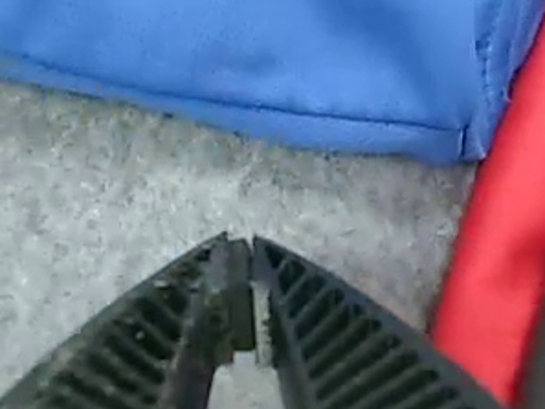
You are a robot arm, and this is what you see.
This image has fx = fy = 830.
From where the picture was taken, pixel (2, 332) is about 16 cm away.
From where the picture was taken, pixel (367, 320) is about 11 cm away.
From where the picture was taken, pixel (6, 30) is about 15 cm away.
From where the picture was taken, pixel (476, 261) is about 17 cm away.
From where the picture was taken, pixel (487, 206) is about 18 cm away.
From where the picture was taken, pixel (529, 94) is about 18 cm away.
